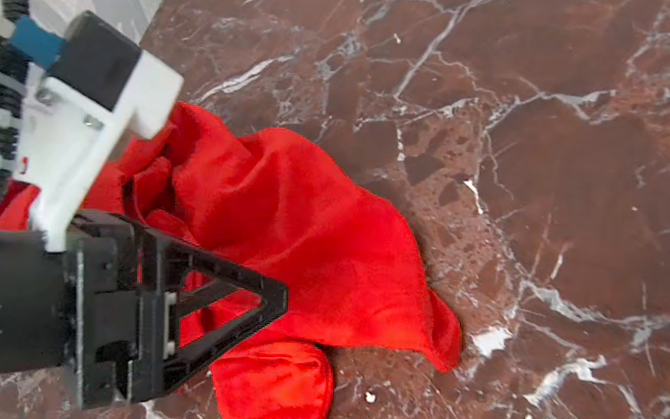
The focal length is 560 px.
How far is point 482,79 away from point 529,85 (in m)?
0.037

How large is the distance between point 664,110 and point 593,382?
150mm

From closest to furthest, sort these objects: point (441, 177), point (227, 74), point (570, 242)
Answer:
point (570, 242)
point (441, 177)
point (227, 74)

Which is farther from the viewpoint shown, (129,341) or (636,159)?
(636,159)

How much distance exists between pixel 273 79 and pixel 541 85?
0.260 meters

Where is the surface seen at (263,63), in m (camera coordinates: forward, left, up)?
(0.559, 0.063, 0.125)

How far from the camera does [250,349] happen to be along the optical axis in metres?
0.375

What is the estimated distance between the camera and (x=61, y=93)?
25.1 centimetres

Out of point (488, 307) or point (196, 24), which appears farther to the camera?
point (196, 24)

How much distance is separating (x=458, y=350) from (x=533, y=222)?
0.270ft

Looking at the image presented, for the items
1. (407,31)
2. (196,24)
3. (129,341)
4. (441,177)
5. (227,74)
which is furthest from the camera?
(196,24)

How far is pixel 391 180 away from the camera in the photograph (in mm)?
398

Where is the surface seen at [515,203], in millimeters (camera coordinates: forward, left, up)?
(330, -109, 2)

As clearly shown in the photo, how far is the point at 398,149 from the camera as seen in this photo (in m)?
0.408

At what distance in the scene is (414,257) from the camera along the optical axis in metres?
0.339

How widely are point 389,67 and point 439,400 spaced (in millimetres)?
256

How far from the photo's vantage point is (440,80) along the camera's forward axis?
0.415 metres

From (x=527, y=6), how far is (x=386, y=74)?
11.3cm

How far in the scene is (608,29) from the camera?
351mm

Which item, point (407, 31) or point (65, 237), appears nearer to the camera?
point (65, 237)

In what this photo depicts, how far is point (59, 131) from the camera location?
257mm

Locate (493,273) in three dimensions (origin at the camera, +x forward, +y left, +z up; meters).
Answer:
(0.317, -0.093, -0.035)

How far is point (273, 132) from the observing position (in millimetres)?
433
